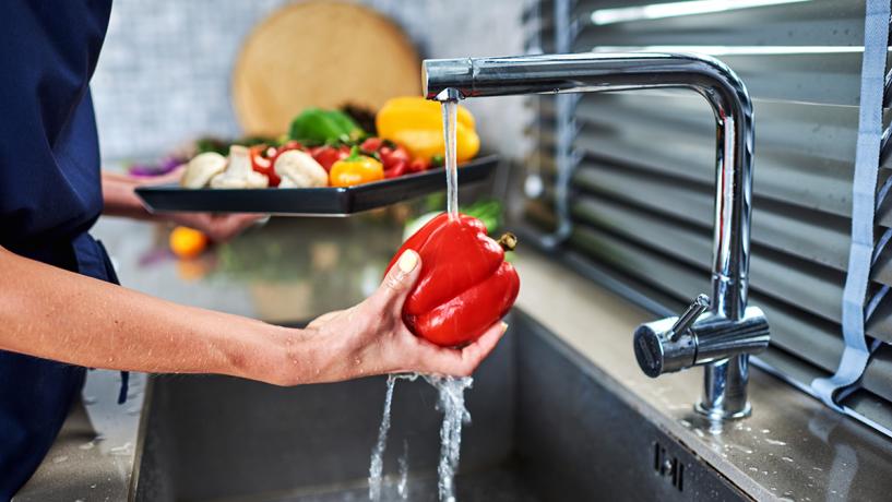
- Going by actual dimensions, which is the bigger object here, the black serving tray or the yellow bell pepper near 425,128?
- The black serving tray.
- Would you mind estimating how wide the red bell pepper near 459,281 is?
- About 9.8 centimeters.
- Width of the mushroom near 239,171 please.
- About 4.9 centimeters.
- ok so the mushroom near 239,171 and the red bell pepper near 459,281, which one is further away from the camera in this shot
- The mushroom.
